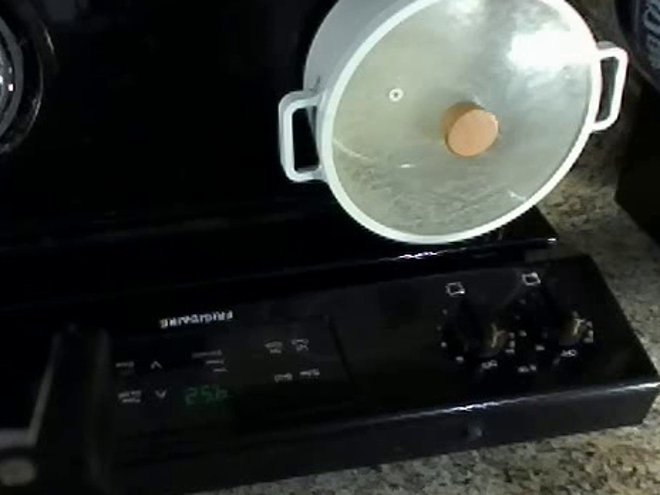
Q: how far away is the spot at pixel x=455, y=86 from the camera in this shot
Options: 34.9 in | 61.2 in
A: 34.9 in
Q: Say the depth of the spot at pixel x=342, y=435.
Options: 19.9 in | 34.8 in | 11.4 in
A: 34.8 in
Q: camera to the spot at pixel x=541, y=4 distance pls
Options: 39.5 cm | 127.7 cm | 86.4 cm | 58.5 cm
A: 86.4 cm
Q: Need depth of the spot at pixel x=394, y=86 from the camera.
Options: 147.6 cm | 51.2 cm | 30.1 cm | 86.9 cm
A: 86.9 cm
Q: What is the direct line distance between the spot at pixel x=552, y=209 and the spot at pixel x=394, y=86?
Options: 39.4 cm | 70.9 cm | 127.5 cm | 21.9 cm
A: 39.4 cm
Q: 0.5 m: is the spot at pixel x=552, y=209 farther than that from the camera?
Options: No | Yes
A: Yes
